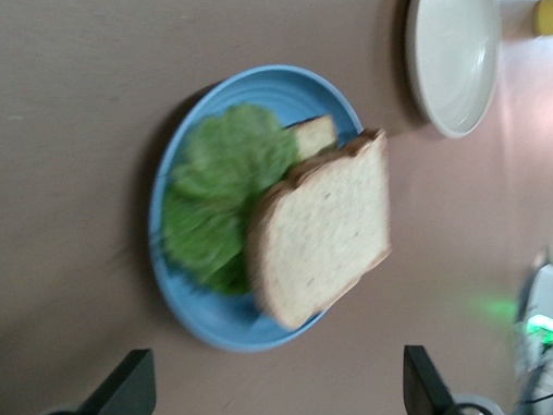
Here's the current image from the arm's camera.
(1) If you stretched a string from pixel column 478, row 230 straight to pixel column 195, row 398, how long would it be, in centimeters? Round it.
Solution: 49
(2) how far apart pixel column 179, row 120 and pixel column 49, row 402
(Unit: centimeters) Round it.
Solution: 18
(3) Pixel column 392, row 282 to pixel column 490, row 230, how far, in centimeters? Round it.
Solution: 29
